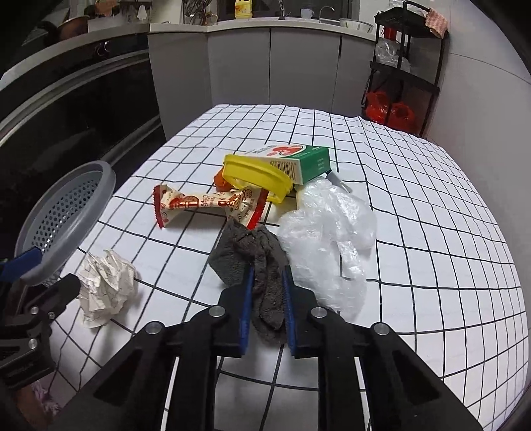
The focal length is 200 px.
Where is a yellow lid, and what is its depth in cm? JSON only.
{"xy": [242, 171], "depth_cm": 17.3}
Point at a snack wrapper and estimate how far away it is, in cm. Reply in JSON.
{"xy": [244, 205], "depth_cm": 18.6}
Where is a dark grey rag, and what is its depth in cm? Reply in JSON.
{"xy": [240, 246], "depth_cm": 12.8}
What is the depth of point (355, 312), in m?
0.14
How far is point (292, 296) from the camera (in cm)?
9.0
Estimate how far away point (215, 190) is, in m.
0.24
